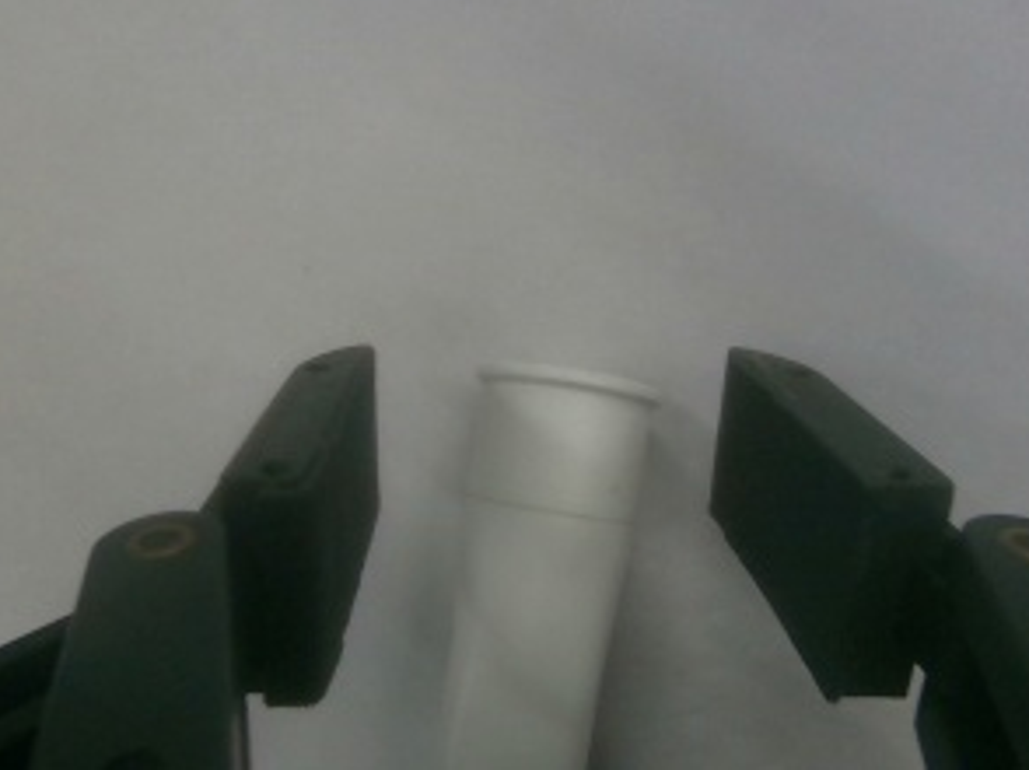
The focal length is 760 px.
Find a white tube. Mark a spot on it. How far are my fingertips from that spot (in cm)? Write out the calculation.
Where the fingertips would meet: pixel (538, 394), depth ≈ 11.2 cm
White tube: pixel (551, 544), depth ≈ 9.8 cm
Ahead = object depth − fingertip depth = 9.8 − 11.2 = -1.4 cm
Right of the fingertips ≈ 0.1 cm
Down from the fingertips ≈ 1.8 cm
Total distance = √(ahead² + right² + down²) = √((-1.4)² + 0.1² + 1.8²) = 2.3 cm
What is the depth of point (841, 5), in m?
0.13
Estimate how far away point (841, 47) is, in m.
0.13
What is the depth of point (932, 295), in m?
0.12
